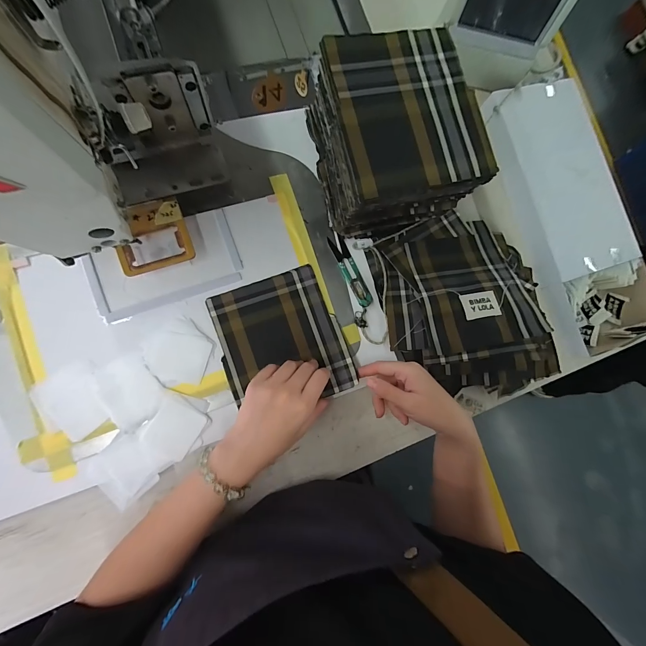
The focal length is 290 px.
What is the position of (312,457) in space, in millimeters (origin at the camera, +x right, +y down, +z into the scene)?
(-14, 176, 376)

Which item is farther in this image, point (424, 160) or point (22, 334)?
point (22, 334)

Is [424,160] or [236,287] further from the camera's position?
[236,287]

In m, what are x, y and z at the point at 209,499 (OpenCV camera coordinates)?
(-0.116, 0.182, 0.296)

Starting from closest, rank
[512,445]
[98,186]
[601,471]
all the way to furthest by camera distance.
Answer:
[98,186]
[601,471]
[512,445]

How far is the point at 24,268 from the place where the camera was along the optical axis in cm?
33.4

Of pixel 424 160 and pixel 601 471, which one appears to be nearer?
pixel 424 160

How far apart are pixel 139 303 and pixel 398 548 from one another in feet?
1.216

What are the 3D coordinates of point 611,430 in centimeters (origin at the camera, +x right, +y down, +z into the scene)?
(149.8, 55.6, 148.5)

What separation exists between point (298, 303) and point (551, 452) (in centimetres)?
187.2

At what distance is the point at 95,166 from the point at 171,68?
143mm

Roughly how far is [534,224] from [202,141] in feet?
1.549

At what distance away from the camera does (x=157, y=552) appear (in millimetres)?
268

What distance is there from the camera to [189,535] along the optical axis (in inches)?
10.99

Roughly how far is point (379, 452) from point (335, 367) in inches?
5.33

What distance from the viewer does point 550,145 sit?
43.7 cm

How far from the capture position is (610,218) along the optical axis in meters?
0.430

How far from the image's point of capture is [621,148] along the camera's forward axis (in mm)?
1780

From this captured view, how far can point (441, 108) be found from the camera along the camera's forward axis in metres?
0.293

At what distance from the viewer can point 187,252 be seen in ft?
1.120

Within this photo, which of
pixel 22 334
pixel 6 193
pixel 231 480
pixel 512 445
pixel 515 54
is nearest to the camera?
pixel 6 193

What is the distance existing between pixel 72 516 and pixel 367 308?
43.4 centimetres

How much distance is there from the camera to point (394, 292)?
39.0 cm
